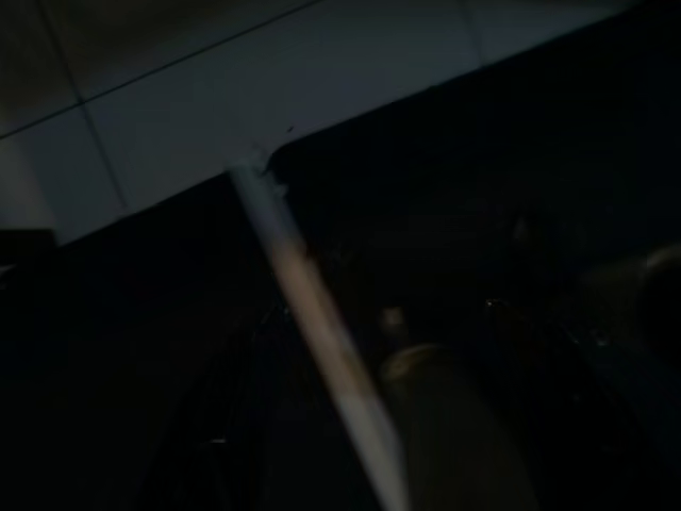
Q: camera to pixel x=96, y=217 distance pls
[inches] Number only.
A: 27
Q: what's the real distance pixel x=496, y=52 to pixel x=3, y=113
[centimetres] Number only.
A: 78
